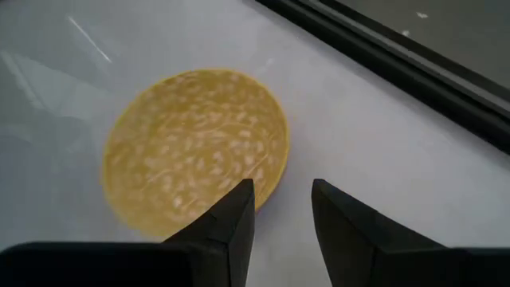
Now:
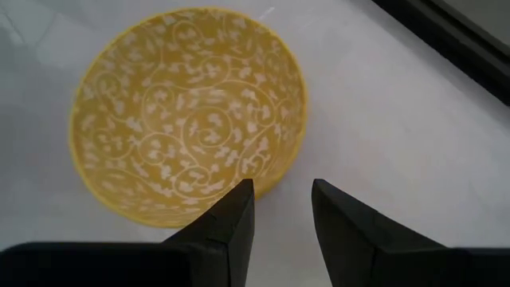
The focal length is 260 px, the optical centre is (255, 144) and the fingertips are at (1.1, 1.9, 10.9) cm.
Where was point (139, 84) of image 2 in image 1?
[155, 130]
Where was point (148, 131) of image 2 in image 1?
[162, 168]
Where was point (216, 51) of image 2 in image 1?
[217, 100]
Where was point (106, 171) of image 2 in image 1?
[130, 201]
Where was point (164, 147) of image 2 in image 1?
[175, 181]
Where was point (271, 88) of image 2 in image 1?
[263, 127]
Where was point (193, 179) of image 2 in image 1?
[200, 208]
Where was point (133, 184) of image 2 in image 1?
[151, 212]
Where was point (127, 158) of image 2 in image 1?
[145, 191]
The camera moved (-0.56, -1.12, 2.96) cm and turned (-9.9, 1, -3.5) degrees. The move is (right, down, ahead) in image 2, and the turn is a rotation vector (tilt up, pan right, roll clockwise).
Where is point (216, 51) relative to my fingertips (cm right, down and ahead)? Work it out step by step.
Same point in image 1: (217, 100)
Lens distortion: small
With the camera's turn undone = (217, 100) rotated by (9.9, -1, 3.5) degrees = (215, 49)
Disparity in y = 49 - 51 = -2 px, too small to triangulate
Depth by eye ~ 16.1 cm
Right of the camera = (x - centre x) * depth / focal length = (216 - 255) * 16.1 / 260 = -2.4 cm
Down from the camera = (y - centre y) * depth / focal length = (51 - 144) * 16.1 / 260 = -5.8 cm
From the fingertips = (right, down, depth) - fingertips = (-2.4, -5.8, 16.1) - (1.1, 1.9, 10.9) = (-3.5, -7.7, 5.2) cm
Between the fingers? no
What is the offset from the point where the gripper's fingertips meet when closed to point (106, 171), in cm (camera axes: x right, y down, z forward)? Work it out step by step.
Same point in image 1: (130, 201)
Lens distortion: small
With the camera's turn undone = (130, 201) rotated by (9.9, -1, 3.5) degrees = (125, 148)
Disparity in y = 148 - 171 = -23 px
Pixels from centre = 148 - 144 = 4 px
Depth = (focal length * move down - pixels from centre * move ahead) / disparity = (260 * (-1.12) - 4 * 2.96) / (-23) = (-291.2 - 11.84) / (-23) = -303.04 / (-23) = 13.2 cm
Right of the camera ~ -7.7 cm
Down from the camera ~ 1.3 cm
From the fingertips = (right, down, depth) - fingertips = (-7.7, 1.3, 13.2) - (1.1, 1.9, 10.9) = (-8.8, -0.6, 2.3) cm
Between the fingers? no
